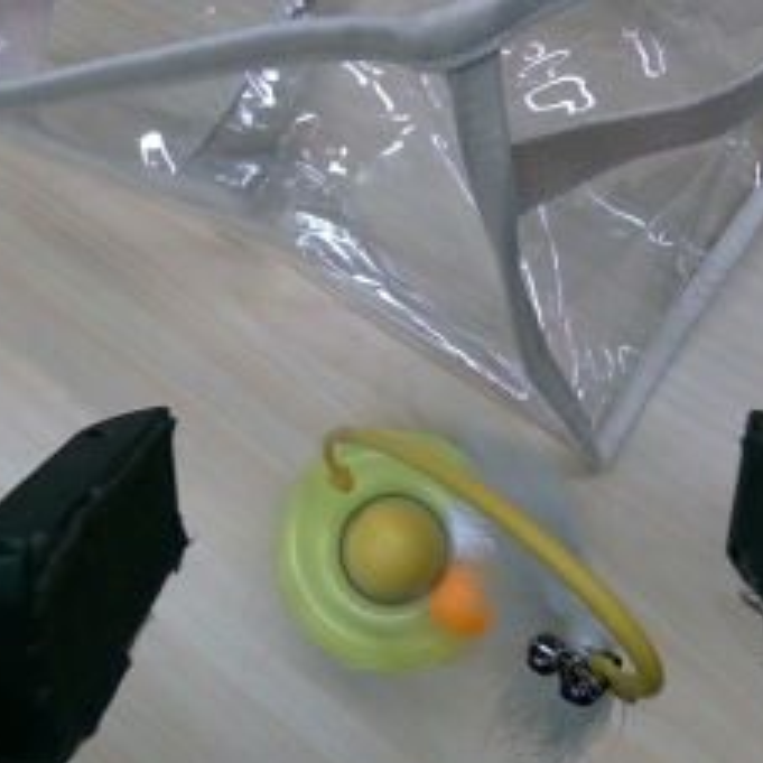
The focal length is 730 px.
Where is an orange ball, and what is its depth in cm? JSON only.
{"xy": [462, 613], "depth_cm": 24.6}
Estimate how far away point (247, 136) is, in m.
0.351
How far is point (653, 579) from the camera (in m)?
0.292
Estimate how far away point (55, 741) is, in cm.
6.8
